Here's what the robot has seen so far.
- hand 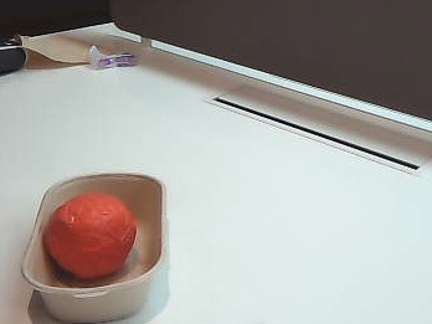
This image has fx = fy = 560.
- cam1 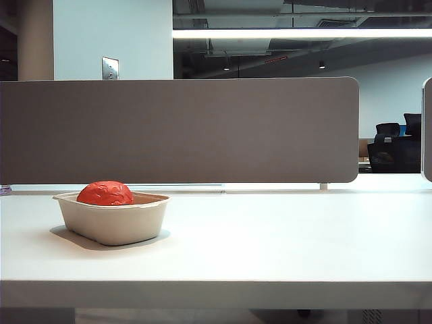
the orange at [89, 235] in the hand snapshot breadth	7.5cm.
